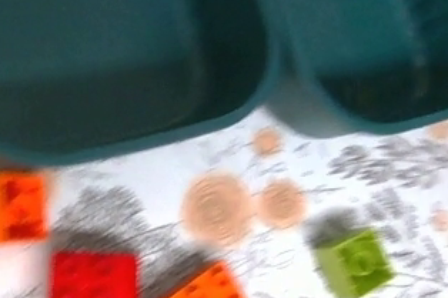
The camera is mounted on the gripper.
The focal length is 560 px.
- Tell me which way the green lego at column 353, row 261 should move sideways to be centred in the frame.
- Left.
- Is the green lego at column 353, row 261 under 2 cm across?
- Nope.
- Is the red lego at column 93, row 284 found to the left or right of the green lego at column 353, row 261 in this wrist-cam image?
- Left.
